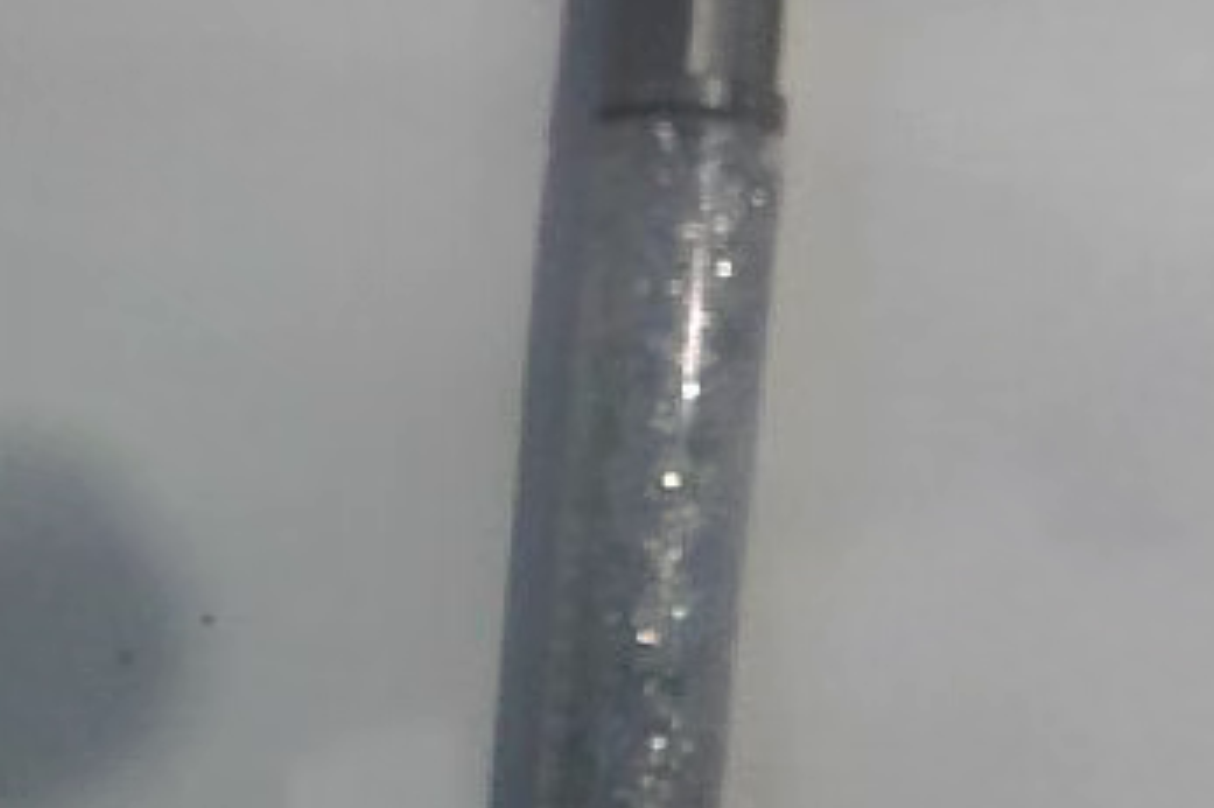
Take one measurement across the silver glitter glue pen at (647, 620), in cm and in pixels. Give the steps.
Real span ≈ 1.8 cm
Opposite edges: (509, 607), (735, 629)
Apparent span = √((735 − 509)² + (629 − 607)²) = 227 px
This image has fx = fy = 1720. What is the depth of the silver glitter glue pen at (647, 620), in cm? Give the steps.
Distance = focal length × real span / apparent span = 1720 × 1.8 / 227 = 13.6 cm
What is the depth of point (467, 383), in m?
0.14
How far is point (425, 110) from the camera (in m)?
0.14
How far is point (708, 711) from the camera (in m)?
0.13
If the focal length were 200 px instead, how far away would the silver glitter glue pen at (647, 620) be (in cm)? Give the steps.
Distance = focal length × real span / apparent span = 200 × 1.8 / 227 = 1.6 cm
